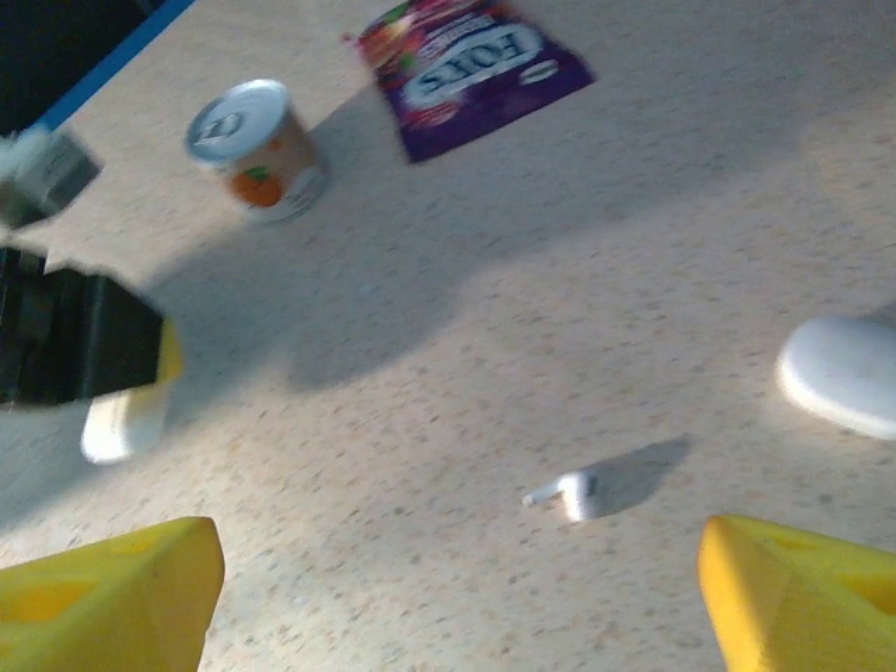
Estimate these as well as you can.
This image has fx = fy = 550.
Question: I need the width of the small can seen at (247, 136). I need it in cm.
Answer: ~6.3 cm

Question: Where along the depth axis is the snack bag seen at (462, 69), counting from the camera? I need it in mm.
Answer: ~363 mm

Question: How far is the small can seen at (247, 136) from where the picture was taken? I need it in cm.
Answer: ~34.5 cm

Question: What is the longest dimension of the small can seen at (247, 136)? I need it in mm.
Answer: ~94 mm

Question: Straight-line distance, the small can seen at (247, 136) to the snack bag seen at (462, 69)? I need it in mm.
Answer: ~147 mm

